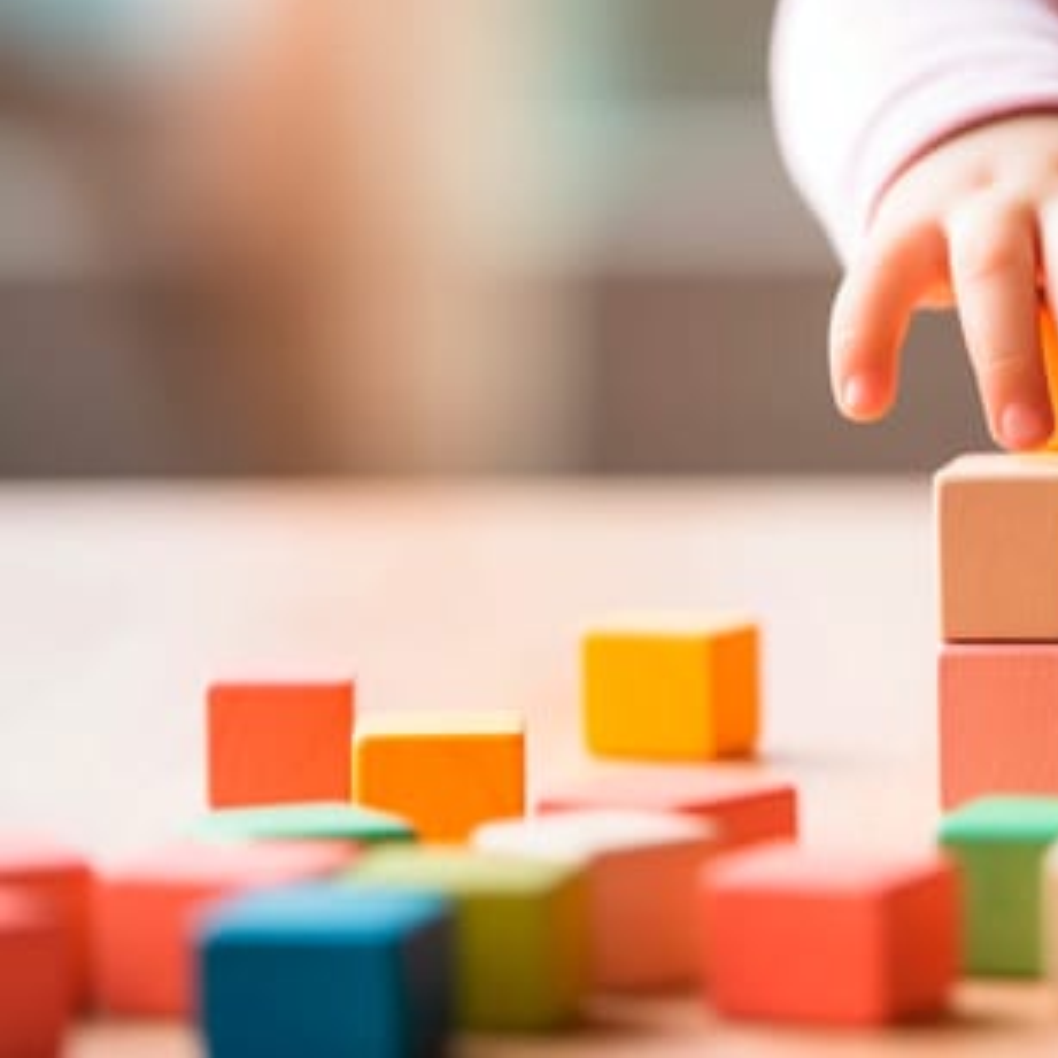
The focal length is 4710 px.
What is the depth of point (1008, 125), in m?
0.899
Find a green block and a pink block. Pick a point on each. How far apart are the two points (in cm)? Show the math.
Green block: at (501, 928), depth ≈ 63.0 cm
Pink block: at (174, 908), depth ≈ 64.4 cm
Offset in the image plane ≈ 4.6 cm
Depth offset = 64.4 − 63.0 = 1.4 cm
Total distance = √(offset in the image plane² + depth offset²) = √(4.6² + 1.4²) = 4.8 cm
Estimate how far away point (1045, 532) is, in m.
0.775
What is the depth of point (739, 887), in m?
0.634
